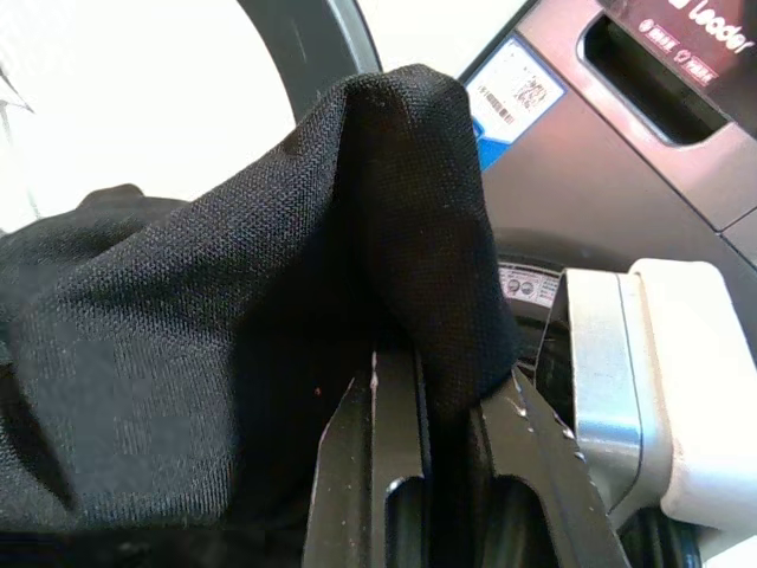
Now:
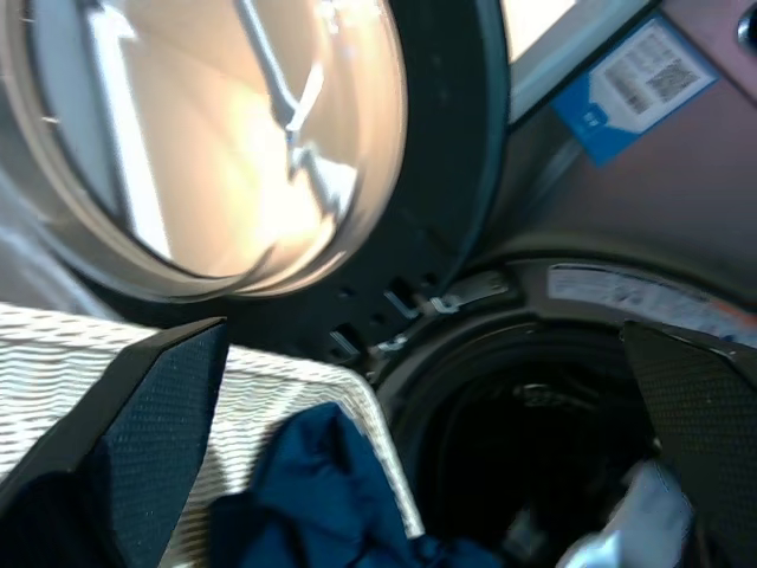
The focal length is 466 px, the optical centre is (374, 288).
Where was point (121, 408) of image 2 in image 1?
on the gripper
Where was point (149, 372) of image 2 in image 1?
on the gripper
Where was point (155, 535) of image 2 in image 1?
on the gripper
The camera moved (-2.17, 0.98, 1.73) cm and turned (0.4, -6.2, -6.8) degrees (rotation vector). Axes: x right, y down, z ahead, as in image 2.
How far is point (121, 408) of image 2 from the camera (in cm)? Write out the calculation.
Match in image 1: it moves with the camera, so can't triangulate
Estimated depth ≈ 6.9 cm
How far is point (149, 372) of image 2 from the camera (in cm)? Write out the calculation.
Match in image 1: it moves with the camera, so can't triangulate
Estimated depth ≈ 7.6 cm
